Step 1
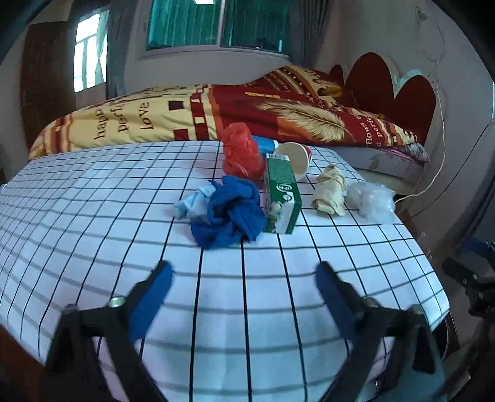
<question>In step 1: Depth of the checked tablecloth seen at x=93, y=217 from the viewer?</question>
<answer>Along the camera's viewing axis, the checked tablecloth seen at x=93, y=217 is 22.8 centimetres out.</answer>
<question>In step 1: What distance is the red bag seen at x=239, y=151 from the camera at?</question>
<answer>The red bag seen at x=239, y=151 sits 27.9 centimetres from the camera.</answer>
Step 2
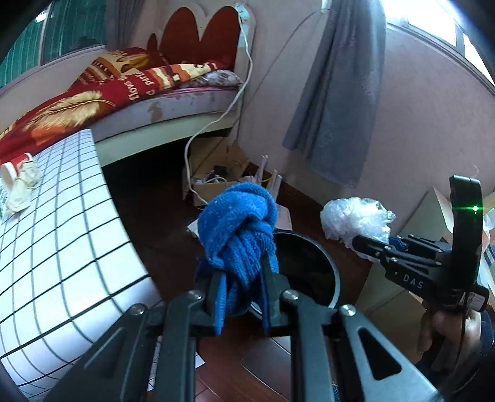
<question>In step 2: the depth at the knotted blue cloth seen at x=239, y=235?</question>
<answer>The knotted blue cloth seen at x=239, y=235 lies at roughly 9.9 centimetres from the camera.</answer>
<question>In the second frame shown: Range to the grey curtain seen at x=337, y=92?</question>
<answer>From where the picture was taken, the grey curtain seen at x=337, y=92 is about 42.1 centimetres away.</answer>
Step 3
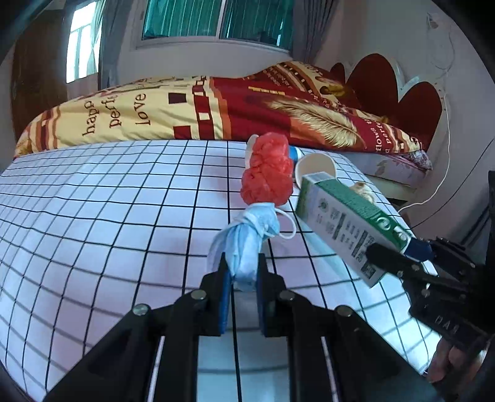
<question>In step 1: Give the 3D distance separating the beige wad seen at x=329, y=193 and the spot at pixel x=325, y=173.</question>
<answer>The beige wad seen at x=329, y=193 and the spot at pixel x=325, y=173 are 4.7 centimetres apart.</answer>
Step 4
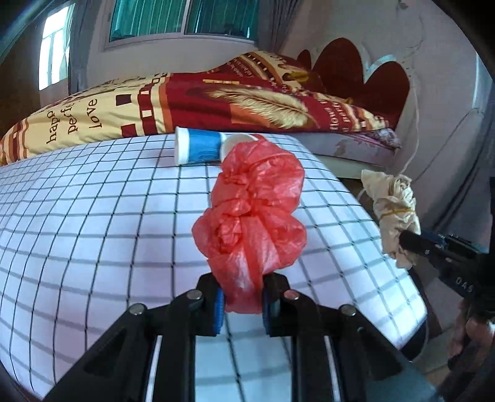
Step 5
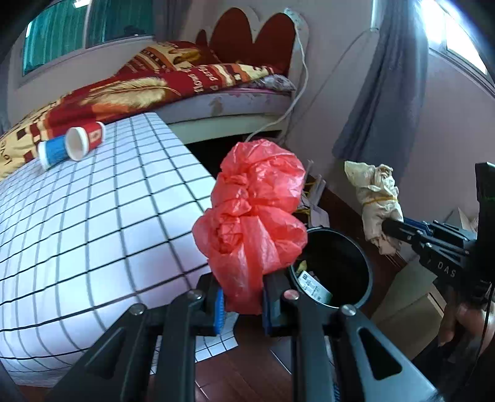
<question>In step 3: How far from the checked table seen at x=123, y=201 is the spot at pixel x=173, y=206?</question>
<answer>Straight-line distance, the spot at pixel x=173, y=206 to the checked table seen at x=123, y=201: 8.0 centimetres.</answer>
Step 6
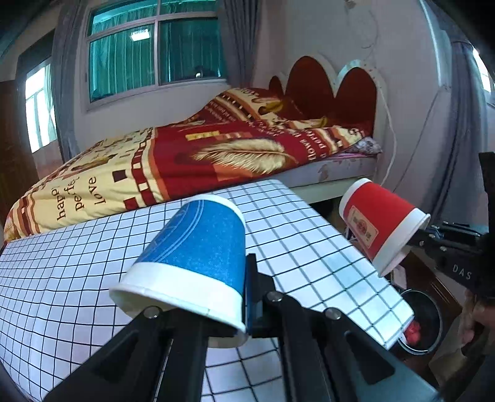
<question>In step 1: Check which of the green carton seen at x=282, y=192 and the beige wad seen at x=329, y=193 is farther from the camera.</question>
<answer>Checking the green carton seen at x=282, y=192 against the beige wad seen at x=329, y=193, the farther from the camera turns out to be the beige wad.</answer>
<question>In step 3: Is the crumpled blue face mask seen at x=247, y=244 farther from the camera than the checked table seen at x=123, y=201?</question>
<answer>no</answer>
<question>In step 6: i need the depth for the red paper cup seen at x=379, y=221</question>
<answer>The red paper cup seen at x=379, y=221 has a depth from the camera of 12.8 centimetres.</answer>
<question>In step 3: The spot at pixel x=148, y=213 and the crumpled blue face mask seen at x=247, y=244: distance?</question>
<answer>The estimated distance from the crumpled blue face mask seen at x=247, y=244 to the spot at pixel x=148, y=213 is 17.3 centimetres.</answer>
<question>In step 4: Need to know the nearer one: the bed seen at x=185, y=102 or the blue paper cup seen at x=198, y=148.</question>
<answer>Of the bed seen at x=185, y=102 and the blue paper cup seen at x=198, y=148, the lower depth value goes to the blue paper cup.</answer>
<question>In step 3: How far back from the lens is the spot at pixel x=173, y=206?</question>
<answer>The camera is separated from the spot at pixel x=173, y=206 by 24.3 centimetres.</answer>
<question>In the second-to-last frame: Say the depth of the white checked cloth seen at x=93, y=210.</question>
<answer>The camera sees the white checked cloth seen at x=93, y=210 at a depth of 18.6 centimetres.</answer>
